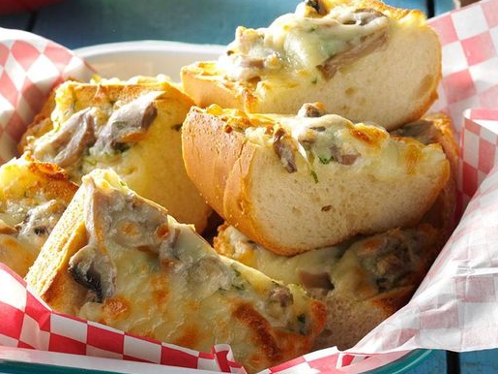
How far does the camera sit from the cheesy bread slice at 165,280? Maybe 61.3 cm.
